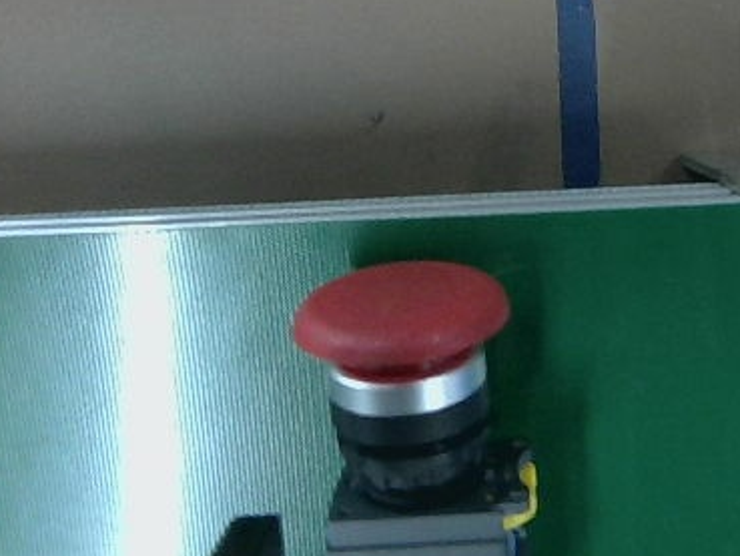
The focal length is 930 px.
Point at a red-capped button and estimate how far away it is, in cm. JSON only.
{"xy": [392, 322], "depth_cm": 16.6}
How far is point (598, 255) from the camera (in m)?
0.189
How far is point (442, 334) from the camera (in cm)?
16.5
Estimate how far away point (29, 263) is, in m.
0.195
